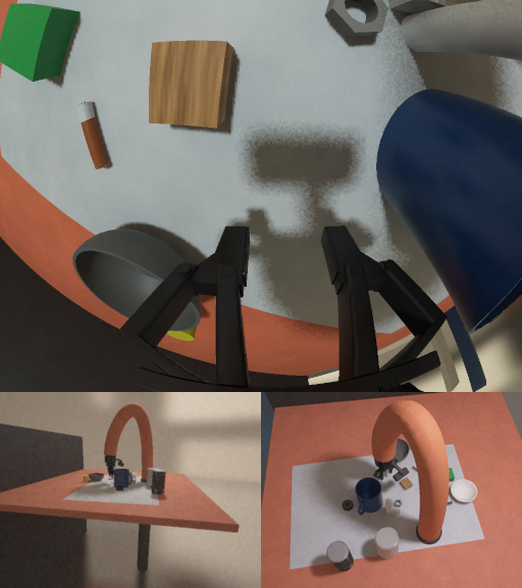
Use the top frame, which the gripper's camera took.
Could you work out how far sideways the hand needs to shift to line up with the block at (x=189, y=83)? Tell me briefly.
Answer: For the block at (x=189, y=83): 4.2 cm to the left.
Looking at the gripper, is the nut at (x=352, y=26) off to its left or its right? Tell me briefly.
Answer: For the nut at (x=352, y=26), it's right.
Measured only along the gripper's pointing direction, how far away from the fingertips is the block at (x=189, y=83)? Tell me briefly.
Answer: Roughly 2.2 cm ahead of the tips.
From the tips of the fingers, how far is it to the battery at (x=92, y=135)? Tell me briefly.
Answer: 12.8 cm from the fingertips.
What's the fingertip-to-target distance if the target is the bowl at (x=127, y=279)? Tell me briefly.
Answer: Roughly 16.9 cm.
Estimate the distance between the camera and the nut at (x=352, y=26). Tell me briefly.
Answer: Depth: 6.5 cm.
